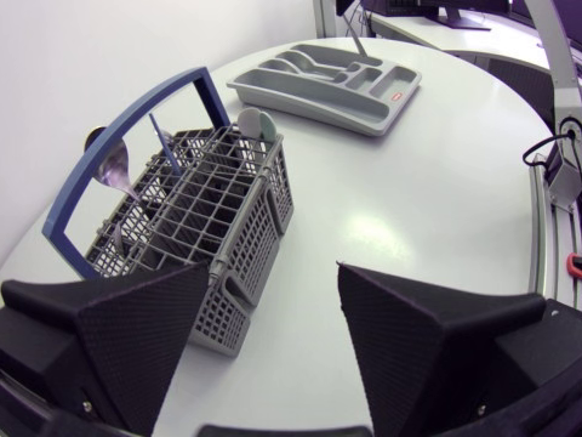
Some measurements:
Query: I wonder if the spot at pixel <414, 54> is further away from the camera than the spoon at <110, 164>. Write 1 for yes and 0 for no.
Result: 1
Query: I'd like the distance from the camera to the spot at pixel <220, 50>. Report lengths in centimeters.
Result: The spot at pixel <220, 50> sits about 76.8cm away.
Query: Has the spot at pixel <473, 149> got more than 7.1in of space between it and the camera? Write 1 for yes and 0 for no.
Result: 1
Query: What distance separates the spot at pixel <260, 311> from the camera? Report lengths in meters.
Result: 0.293m or so.
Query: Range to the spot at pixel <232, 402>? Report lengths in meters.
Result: Approximately 0.232m.
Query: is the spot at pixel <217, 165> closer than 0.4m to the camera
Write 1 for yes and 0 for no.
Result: 1
